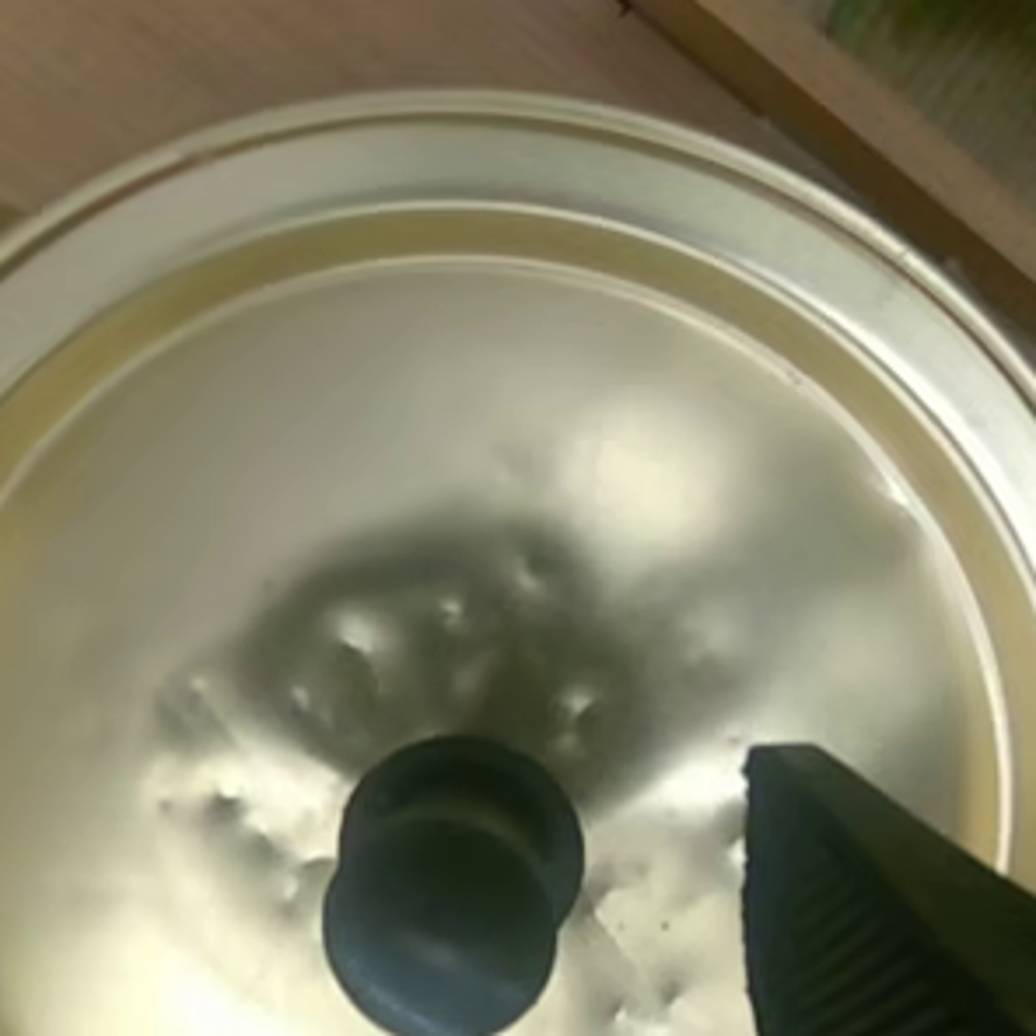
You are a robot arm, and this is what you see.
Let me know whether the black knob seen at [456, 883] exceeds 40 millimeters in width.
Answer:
no
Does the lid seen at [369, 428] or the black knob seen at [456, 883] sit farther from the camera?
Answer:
the lid
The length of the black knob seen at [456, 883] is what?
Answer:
1.3 inches
